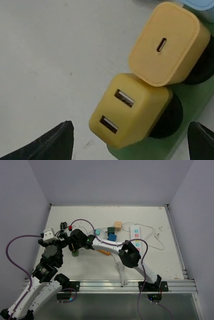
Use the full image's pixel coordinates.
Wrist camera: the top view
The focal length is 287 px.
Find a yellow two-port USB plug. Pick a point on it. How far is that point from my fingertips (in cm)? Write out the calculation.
Where the fingertips would meet: at (130, 129), depth ≈ 14.9 cm
Yellow two-port USB plug: at (130, 111), depth ≈ 15.4 cm
Forward = object depth - fingertip depth = 15.4 - 14.9 = 0.5 cm
Right of the fingertips ≈ 0.0 cm
Down from the fingertips ≈ -0.9 cm
Straight-line distance = √(forward² + right² + down²) = √(0.5² + 0.0² + (-0.9)²) = 1.0 cm
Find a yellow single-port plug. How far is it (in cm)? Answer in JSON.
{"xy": [170, 53], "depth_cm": 14.6}
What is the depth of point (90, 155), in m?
0.257
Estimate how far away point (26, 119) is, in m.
0.283
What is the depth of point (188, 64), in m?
0.162
